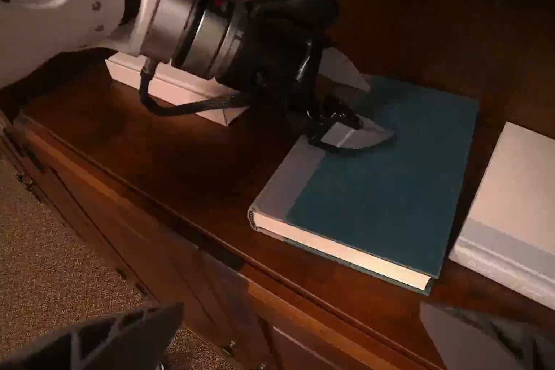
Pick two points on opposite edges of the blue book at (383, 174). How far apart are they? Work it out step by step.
Real size ~ 15.7 cm
Edges: (296, 144), (457, 199)
Apparent size = sqrt((457 - 296)**2 + (199 - 144)**2) = 170 px
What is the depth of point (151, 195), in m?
0.354
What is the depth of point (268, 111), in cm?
42.8
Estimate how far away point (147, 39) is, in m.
0.238
